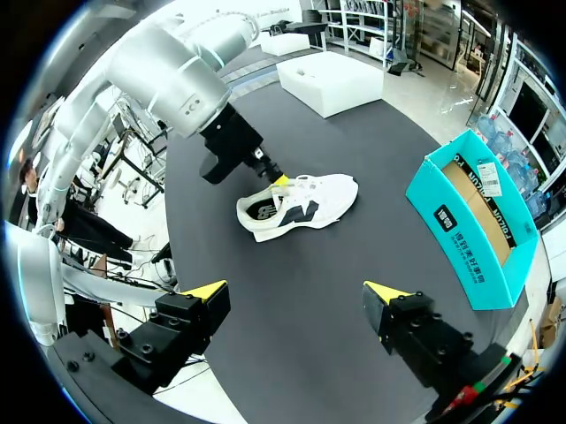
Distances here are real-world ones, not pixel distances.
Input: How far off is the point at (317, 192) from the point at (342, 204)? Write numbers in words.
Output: three inches
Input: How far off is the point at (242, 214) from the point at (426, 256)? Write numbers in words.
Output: eighteen inches
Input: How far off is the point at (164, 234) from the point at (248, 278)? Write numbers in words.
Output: sixty-three inches
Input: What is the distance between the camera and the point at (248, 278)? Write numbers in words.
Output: seventeen inches
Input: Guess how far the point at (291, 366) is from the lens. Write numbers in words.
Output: thirteen inches
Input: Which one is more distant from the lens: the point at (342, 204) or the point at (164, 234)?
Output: the point at (164, 234)
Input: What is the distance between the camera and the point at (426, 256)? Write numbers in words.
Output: fourteen inches
